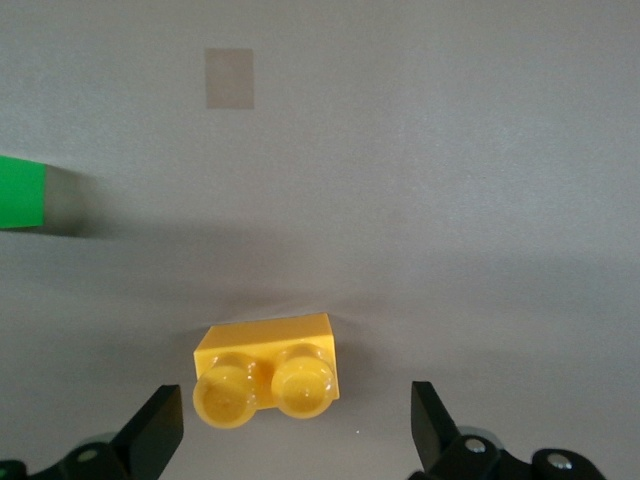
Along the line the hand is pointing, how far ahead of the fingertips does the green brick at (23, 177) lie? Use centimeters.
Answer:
1.9 centimeters
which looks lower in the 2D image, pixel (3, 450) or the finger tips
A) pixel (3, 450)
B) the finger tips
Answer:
A)
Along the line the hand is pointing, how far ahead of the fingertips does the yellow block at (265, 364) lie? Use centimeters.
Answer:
0.9 centimeters
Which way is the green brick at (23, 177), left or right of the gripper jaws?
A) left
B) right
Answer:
A)
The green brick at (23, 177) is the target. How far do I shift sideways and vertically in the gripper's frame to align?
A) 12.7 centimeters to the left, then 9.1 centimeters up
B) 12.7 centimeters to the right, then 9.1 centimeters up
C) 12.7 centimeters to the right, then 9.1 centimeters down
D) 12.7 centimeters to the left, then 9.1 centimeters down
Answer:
A)
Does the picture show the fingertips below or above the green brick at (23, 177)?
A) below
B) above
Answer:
A)
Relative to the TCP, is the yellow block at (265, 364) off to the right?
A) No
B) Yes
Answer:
A)
